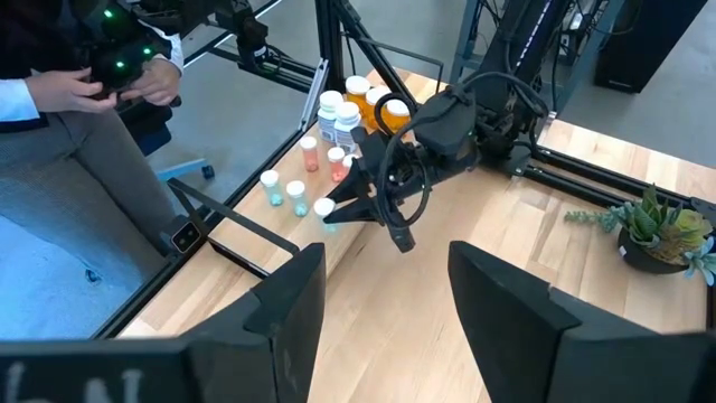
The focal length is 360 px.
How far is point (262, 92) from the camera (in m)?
2.220
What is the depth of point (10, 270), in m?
1.501
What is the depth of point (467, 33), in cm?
178.1
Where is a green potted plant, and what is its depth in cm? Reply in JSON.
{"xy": [665, 244], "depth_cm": 48.5}
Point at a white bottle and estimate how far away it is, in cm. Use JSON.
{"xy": [347, 111], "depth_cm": 60.4}
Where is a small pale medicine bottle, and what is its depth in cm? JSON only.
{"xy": [294, 188], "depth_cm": 53.2}
